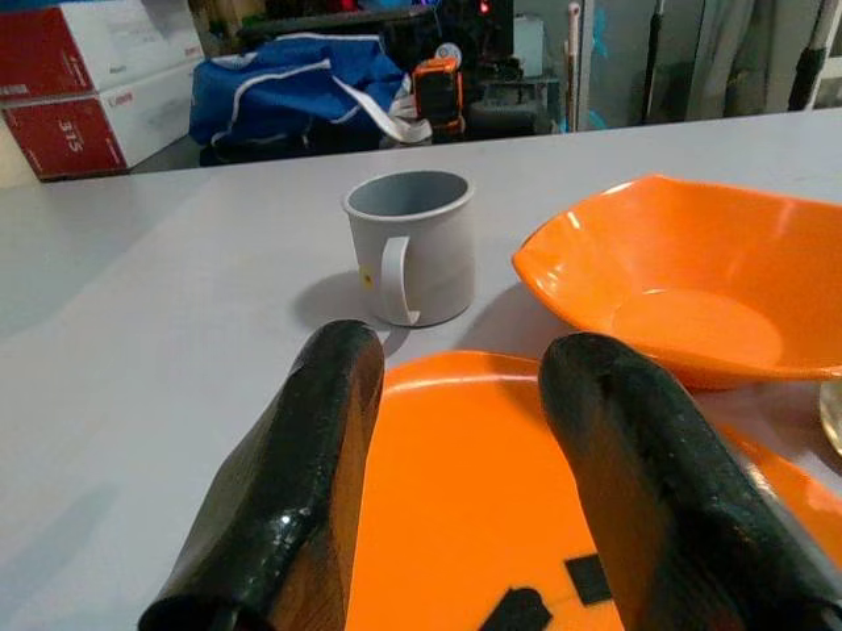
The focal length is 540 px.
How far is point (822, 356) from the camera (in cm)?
26.1
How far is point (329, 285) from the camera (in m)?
0.398
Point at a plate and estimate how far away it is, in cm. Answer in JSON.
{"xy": [471, 515], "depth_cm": 21.9}
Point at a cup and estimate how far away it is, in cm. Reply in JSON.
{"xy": [411, 217], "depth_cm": 29.4}
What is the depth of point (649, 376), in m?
0.075
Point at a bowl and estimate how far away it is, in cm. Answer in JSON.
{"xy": [715, 279], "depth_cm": 32.9}
